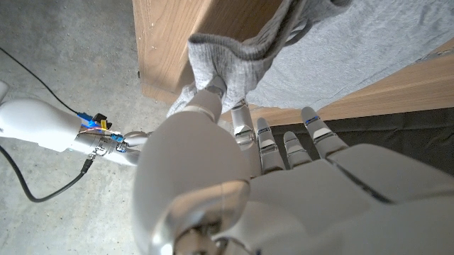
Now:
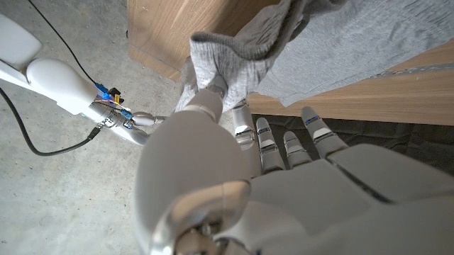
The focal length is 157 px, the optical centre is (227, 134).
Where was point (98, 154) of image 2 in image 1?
[121, 194]
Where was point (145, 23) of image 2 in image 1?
[155, 60]
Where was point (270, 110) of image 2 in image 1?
[287, 120]
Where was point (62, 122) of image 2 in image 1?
hidden
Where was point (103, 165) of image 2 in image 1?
[127, 204]
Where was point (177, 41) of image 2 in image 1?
[187, 71]
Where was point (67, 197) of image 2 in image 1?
[95, 242]
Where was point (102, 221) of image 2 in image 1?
out of view
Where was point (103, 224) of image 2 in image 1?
out of view
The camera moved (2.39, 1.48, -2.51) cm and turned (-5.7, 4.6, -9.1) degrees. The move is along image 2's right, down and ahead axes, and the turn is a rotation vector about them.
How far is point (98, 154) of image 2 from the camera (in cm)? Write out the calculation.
Match in image 1: (121, 194)
Lens distortion: small, but non-square pixels can throw off triangulation
Depth by eye ≈ 79.8 cm
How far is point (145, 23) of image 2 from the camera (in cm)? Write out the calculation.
Match in image 1: (155, 60)
Lens distortion: small, but non-square pixels can throw off triangulation
Depth by eye ≈ 45.6 cm
